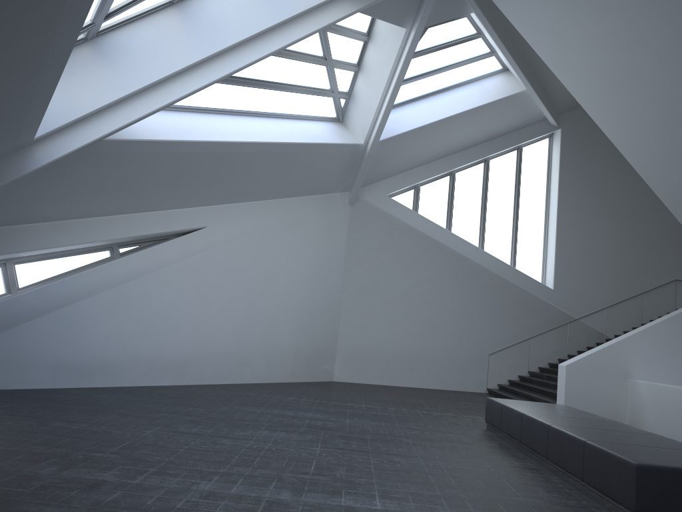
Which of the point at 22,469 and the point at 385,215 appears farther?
the point at 385,215

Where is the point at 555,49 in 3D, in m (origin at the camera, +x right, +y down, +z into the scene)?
(4.61, -4.43, 12.68)

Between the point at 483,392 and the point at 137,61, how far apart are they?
14.8m

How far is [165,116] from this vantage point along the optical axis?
39.6ft

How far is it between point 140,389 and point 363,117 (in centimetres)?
945

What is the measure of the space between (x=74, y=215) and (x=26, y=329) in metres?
2.31

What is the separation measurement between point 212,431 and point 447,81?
14138mm

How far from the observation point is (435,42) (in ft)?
55.2

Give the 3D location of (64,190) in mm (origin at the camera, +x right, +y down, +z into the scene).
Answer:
(-4957, -1178, 10606)

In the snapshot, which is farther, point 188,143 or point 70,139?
point 188,143

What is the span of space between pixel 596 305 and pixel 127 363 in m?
16.2

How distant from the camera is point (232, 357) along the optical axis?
14505mm

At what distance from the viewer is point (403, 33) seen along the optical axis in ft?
47.0

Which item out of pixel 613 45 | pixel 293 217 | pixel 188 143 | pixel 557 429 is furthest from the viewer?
pixel 293 217

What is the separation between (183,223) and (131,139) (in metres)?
2.95

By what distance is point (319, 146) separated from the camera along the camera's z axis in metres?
15.5

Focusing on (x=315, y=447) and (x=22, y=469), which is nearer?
(x=22, y=469)

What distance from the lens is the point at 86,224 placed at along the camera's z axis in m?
11.5

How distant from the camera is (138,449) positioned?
649 centimetres

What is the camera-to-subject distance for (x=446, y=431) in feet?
32.9

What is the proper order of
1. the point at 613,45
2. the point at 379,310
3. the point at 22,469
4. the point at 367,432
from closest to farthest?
the point at 22,469 → the point at 367,432 → the point at 613,45 → the point at 379,310

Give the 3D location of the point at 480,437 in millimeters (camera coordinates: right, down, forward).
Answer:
(2314, 2998, 9793)

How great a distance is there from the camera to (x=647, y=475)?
5281 mm
